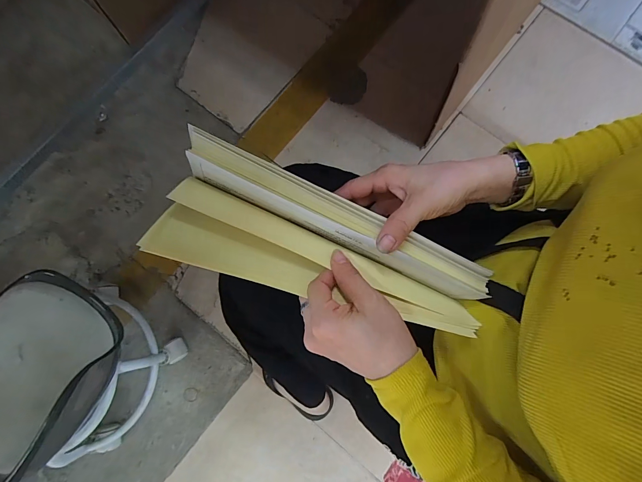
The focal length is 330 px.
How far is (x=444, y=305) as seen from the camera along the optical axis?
320 mm

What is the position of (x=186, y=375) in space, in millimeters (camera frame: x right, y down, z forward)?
(-298, 297, 733)

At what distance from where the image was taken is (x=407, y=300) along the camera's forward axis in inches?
11.89

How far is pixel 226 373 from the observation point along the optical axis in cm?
72.8

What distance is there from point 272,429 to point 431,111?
32.73 inches

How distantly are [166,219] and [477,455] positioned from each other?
0.995 ft

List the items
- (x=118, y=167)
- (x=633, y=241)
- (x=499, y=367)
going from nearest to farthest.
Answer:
(x=633, y=241) → (x=499, y=367) → (x=118, y=167)

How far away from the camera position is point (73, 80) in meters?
0.84

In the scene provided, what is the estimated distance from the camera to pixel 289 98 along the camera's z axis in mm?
873

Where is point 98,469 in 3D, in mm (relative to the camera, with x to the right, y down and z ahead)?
(-459, 472, 684)

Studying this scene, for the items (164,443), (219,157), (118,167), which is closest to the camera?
(219,157)

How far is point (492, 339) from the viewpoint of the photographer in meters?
0.31

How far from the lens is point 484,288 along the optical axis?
1.057ft

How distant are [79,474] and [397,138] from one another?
1022 millimetres

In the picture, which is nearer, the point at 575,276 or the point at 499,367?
the point at 575,276

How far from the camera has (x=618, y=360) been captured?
0.532ft

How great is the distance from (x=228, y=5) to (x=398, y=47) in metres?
0.51

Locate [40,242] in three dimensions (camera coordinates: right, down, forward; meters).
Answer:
(-0.671, 0.005, 0.791)

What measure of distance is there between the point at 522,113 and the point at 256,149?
2.244 feet

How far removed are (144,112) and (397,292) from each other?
85.5 centimetres

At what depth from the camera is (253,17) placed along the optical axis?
0.99 metres

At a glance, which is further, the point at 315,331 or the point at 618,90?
the point at 618,90

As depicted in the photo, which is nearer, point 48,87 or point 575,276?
point 575,276
